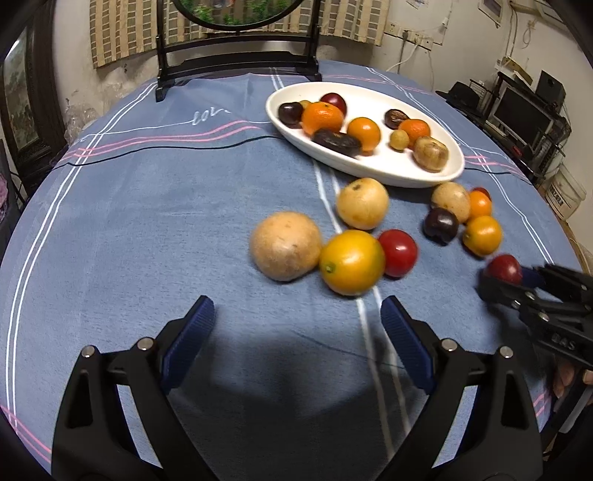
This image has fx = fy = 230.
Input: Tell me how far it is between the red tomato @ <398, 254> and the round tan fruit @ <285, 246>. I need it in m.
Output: Around 0.070 meters.
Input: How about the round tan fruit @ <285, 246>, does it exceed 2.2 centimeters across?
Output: Yes.
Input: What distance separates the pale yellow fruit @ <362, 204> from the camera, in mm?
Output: Its depth is about 149 millimeters.
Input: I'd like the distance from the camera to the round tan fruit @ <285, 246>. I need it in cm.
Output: I'd say 12.4 centimeters.
